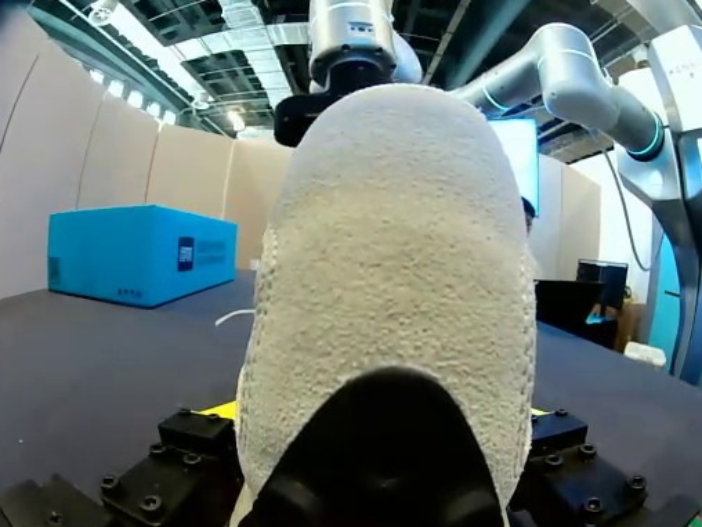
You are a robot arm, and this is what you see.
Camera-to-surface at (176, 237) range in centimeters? 39.6 cm
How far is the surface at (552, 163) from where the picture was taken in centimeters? 204.6 cm
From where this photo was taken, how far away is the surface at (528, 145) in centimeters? 149.8 cm
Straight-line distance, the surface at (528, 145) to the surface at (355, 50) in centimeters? 176.2 cm
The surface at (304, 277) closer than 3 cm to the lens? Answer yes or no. no
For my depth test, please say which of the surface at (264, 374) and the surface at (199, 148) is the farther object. the surface at (199, 148)
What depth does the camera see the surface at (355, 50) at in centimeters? 23.8 cm
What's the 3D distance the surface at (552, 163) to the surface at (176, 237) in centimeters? 276.0 cm
